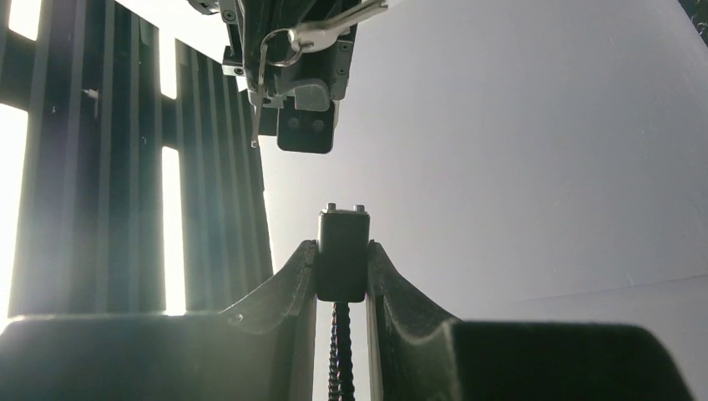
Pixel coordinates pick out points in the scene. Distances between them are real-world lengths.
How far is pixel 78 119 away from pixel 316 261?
7.396ft

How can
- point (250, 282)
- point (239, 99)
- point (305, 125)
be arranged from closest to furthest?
point (305, 125) → point (250, 282) → point (239, 99)

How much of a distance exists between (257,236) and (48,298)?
4.573 feet

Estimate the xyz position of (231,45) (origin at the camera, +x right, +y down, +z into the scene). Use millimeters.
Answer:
(-70, -96, 218)

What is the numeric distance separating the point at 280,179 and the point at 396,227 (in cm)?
37.7

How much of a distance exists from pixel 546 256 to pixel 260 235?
2.362 m

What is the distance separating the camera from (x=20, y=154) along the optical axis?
157.6 cm

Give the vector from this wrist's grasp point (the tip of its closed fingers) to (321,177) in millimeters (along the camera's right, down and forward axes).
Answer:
(-67, -87, 802)

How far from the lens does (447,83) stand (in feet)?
2.739

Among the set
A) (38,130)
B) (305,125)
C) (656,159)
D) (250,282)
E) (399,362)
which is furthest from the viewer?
(250,282)

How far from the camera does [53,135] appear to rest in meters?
1.721

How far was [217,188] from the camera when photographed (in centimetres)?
255.3

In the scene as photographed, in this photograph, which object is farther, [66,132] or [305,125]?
[66,132]

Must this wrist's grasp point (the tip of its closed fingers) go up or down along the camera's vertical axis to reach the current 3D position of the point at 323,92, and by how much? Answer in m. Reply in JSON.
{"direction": "up", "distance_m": 0.082}

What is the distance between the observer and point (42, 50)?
1795 mm

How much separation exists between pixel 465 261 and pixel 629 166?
337 millimetres

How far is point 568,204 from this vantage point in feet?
2.213

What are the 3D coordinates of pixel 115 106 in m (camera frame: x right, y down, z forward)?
(-1.344, -0.564, 2.071)

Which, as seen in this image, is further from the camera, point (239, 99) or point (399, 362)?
point (239, 99)

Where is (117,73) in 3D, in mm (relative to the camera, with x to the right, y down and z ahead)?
(-1387, -788, 2152)

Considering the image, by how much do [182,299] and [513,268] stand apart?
1.881m

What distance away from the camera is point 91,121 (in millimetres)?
1910

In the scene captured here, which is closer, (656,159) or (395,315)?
(395,315)

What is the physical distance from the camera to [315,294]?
0.428ft

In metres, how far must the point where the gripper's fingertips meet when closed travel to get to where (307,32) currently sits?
0.082

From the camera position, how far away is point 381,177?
86.9 cm

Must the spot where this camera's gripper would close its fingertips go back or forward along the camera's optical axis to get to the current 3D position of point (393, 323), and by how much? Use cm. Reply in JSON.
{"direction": "back", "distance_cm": 8.0}
